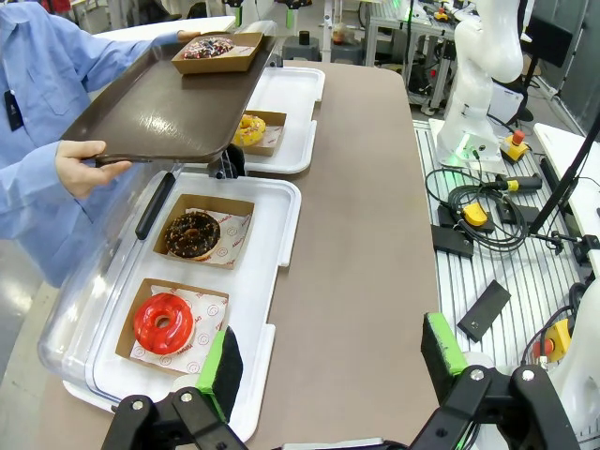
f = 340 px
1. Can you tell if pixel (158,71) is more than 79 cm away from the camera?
No
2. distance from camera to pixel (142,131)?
Roughly 45.0 cm
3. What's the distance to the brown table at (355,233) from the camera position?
Roughly 58.3 cm
